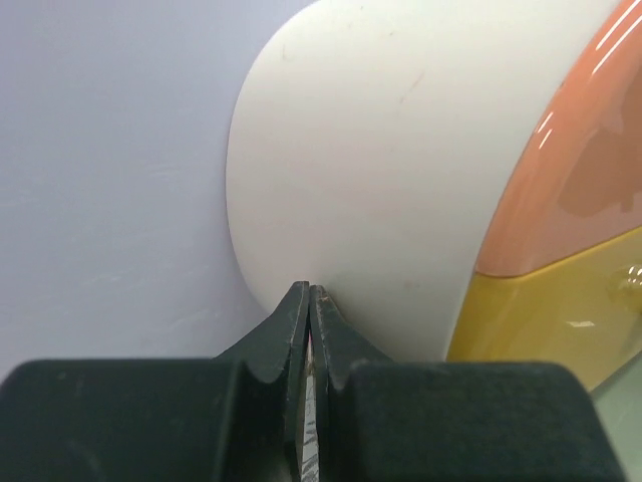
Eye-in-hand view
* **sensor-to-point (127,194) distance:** 0.194 metres
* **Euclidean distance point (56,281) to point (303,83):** 0.152 metres
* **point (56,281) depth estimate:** 0.191 metres
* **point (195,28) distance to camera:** 0.171 metres
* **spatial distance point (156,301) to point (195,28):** 0.145 metres
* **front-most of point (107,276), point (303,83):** Point (303,83)
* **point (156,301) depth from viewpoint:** 0.228 metres
